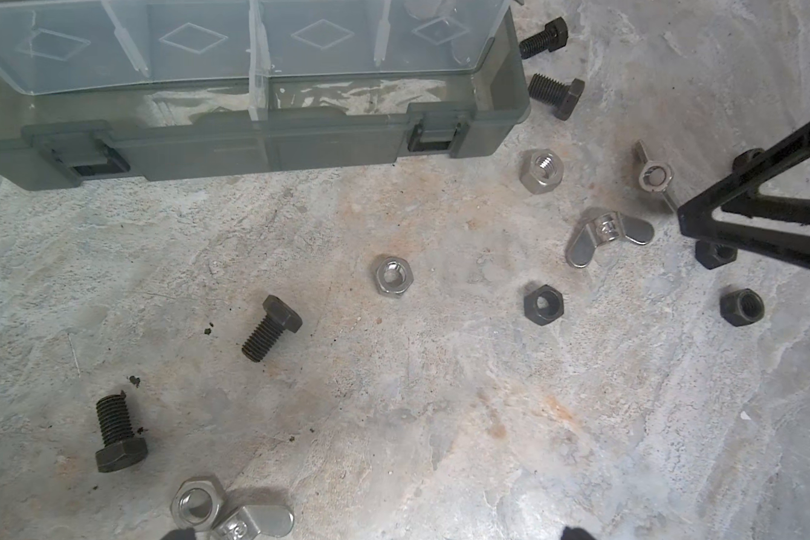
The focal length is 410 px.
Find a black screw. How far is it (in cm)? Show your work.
Position in the image: (125, 448)
Edges: (102, 398), (125, 467)
Size in the image = √((125 - 102)² + (467 - 398)²) = 73 px
True size ≈ 3.6 cm
Distance from the camera = focal length · true size / size in the image = 410 · 3.6 / 73 = 20.2 cm
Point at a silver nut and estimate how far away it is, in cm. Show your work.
Position in the image: (540, 176)
Edges: (535, 194), (549, 150)
Size in the image = √((549 - 535)² + (194 - 150)²) = 46 px
True size ≈ 3.0 cm
Distance from the camera = focal length · true size / size in the image = 410 · 3.0 / 46 = 26.7 cm
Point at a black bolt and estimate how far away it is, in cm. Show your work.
Position in the image: (282, 319)
Edges: (246, 356), (288, 306)
Size in the image = √((288 - 246)² + (356 - 306)²) = 65 px
True size ≈ 3.5 cm
Distance from the camera = focal length · true size / size in the image = 410 · 3.5 / 65 = 22.1 cm
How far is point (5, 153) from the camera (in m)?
0.196
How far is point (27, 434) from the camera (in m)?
0.217
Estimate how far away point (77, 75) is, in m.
0.232
